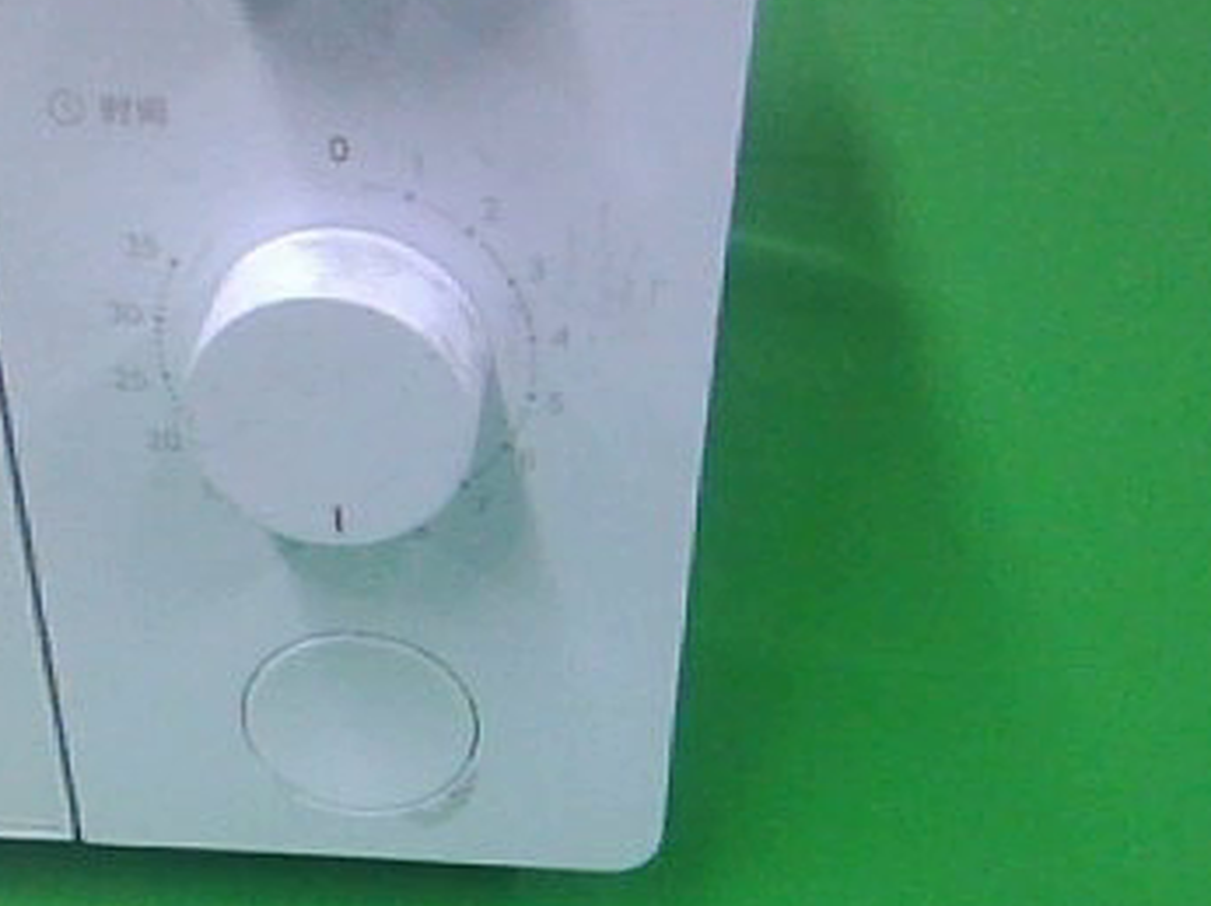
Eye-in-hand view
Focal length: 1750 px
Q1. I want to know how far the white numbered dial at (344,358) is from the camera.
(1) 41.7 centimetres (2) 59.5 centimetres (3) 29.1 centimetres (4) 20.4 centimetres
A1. 4

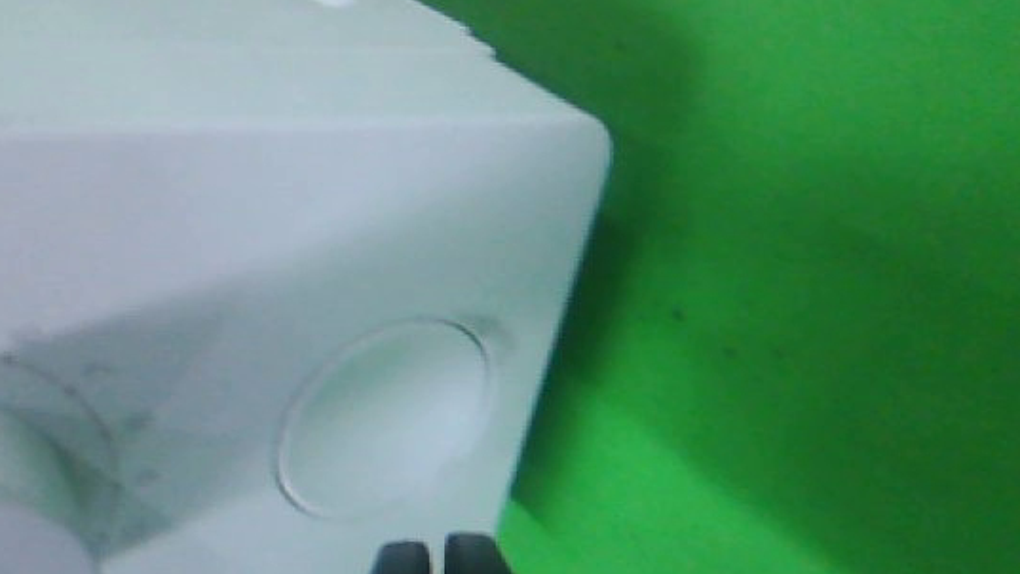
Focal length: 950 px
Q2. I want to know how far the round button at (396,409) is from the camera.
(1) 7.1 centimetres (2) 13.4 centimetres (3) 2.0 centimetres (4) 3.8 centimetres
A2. 2

